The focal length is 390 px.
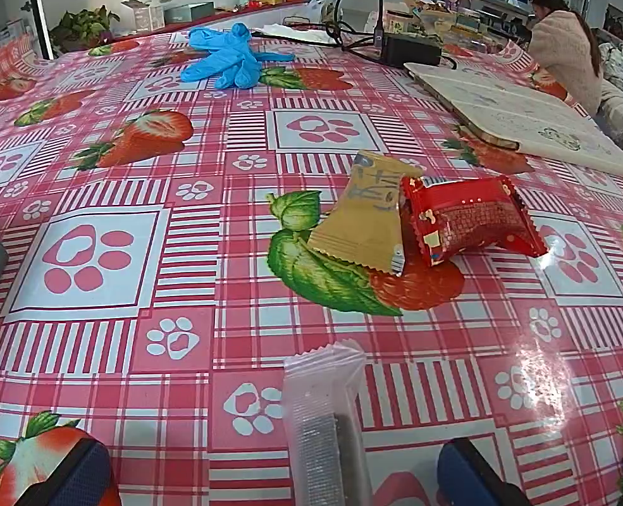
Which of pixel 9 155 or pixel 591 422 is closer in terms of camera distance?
pixel 591 422

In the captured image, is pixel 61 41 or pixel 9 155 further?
pixel 61 41

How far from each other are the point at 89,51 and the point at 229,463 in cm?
61.9

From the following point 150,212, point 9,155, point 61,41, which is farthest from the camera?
point 61,41

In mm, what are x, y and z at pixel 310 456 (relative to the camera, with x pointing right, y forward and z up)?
(1, 96, -55)

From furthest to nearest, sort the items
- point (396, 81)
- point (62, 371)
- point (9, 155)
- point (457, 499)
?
1. point (396, 81)
2. point (9, 155)
3. point (62, 371)
4. point (457, 499)

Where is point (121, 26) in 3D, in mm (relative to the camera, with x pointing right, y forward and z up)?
(-981, 1727, 1333)

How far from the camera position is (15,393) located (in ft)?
0.344

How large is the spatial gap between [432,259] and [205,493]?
12.8 centimetres

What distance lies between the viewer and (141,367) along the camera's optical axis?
0.394 ft

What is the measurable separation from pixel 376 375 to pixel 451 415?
0.030m

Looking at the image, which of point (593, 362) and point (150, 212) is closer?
point (593, 362)

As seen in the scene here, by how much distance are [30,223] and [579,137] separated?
18.57 inches

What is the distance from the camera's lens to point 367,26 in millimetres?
1469

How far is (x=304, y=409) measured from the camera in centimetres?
11.0

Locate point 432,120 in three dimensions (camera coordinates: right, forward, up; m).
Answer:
(0.098, 0.295, 0.111)

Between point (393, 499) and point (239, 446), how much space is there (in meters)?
0.050

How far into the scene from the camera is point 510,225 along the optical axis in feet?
0.528

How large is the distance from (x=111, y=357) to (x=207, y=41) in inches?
16.14

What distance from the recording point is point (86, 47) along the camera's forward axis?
4.978 ft

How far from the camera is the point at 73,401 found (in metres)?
0.107

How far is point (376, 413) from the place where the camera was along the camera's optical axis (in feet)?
0.380

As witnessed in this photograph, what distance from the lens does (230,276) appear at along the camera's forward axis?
0.154 meters
